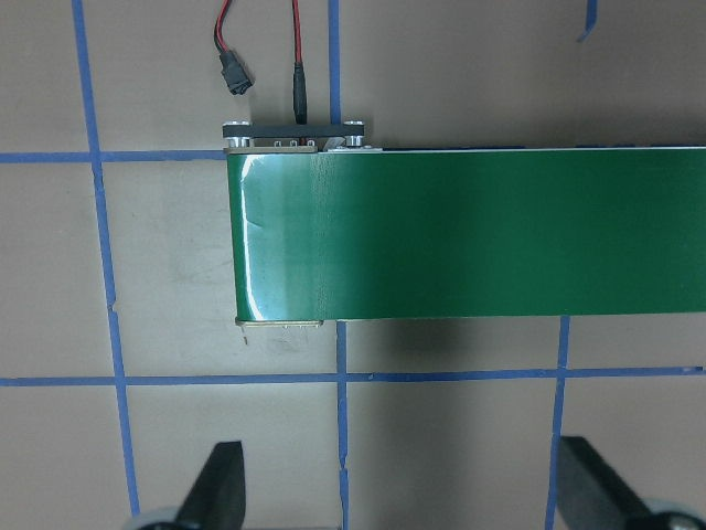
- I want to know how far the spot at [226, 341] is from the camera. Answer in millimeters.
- 549 millimeters.
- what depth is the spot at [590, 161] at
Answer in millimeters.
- 444 millimeters.
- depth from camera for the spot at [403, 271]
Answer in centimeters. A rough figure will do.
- 46 centimeters.
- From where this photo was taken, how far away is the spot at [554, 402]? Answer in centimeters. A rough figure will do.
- 57 centimeters.
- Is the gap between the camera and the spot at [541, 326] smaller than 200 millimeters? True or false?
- False.
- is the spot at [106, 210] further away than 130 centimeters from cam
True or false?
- False.
